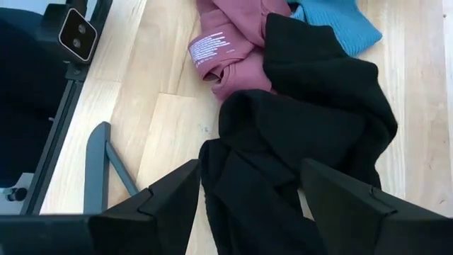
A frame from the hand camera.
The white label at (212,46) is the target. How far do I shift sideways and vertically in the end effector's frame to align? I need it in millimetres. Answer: left by 26 and up by 52
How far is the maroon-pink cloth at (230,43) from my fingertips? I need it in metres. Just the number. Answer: 0.170
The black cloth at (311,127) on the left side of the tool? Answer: No.
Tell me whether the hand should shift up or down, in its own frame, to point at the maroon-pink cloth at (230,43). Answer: up
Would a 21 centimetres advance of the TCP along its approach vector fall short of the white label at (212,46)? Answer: No.
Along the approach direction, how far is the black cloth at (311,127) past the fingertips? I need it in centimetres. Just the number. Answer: 8.7
